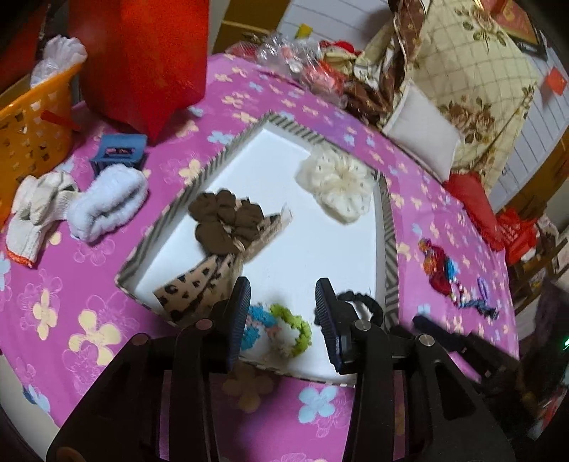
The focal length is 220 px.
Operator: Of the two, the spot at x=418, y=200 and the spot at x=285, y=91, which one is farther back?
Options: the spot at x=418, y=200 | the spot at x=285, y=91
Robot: the spot at x=285, y=91
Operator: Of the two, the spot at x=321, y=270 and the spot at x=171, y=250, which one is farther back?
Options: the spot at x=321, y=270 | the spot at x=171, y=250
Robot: the spot at x=321, y=270
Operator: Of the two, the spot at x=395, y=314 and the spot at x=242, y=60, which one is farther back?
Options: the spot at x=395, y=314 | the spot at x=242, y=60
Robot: the spot at x=242, y=60
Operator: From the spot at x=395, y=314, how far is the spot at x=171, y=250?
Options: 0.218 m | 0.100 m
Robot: 0.218 m
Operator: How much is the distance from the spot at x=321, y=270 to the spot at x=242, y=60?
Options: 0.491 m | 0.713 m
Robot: 0.713 m
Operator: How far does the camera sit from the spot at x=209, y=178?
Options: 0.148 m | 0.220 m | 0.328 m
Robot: 0.220 m
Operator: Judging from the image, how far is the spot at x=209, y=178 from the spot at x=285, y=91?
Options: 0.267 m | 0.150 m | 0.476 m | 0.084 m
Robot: 0.476 m
